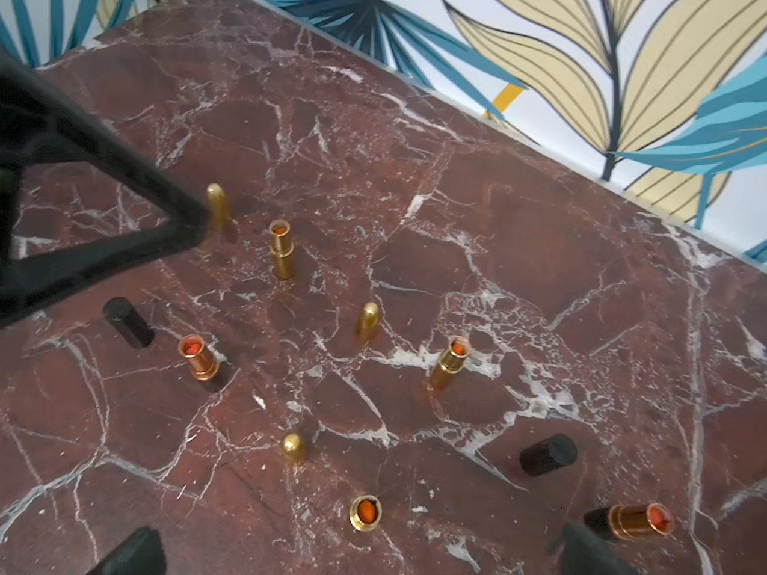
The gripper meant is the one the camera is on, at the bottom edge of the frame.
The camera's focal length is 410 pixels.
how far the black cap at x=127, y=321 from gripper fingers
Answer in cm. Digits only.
27.8
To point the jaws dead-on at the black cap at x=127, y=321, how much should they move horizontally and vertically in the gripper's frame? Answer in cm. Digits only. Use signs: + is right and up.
[-17.6, -5.2]
